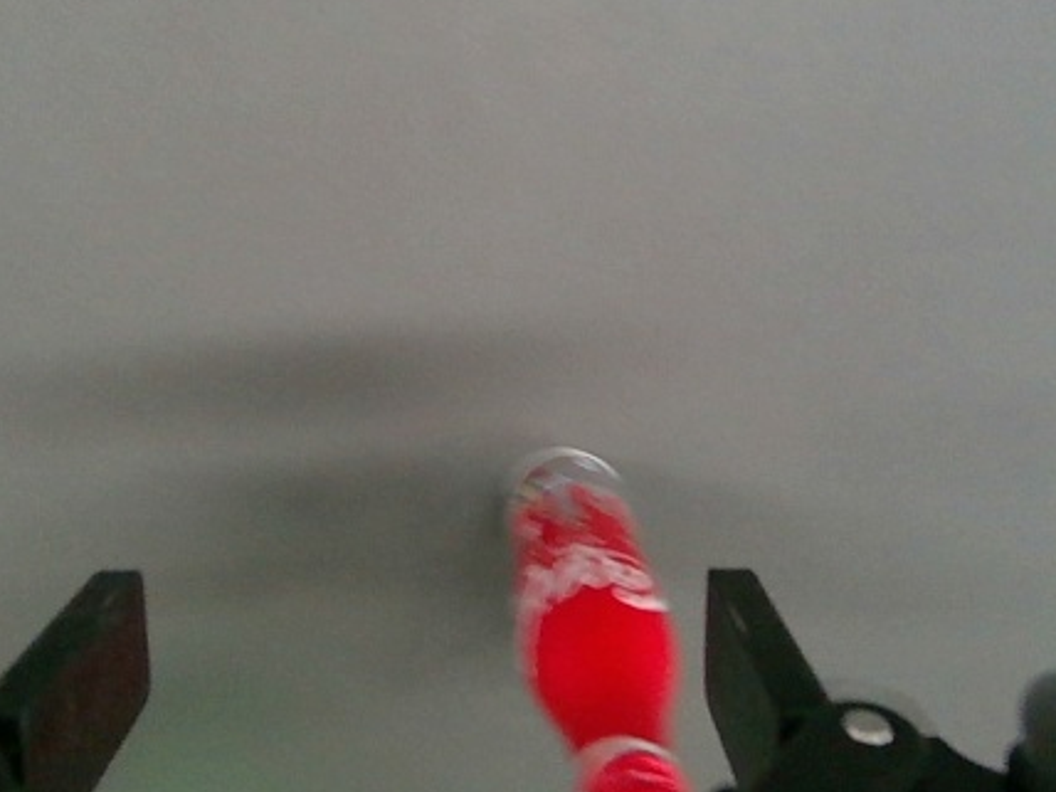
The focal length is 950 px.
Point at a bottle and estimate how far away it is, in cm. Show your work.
Pixel: (593, 627)
Edge pixels: (520, 655), (675, 644)
Apparent size = sqrt((675 - 520)^2 + (655 - 644)^2) = 155 px
Physical size: about 5.0 cm
Depth = focal length * physical size / apparent size = 950 * 5.0 / 155 = 30.6 cm
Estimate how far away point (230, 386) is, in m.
0.41
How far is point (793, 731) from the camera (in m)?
0.10
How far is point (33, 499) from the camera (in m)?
0.41
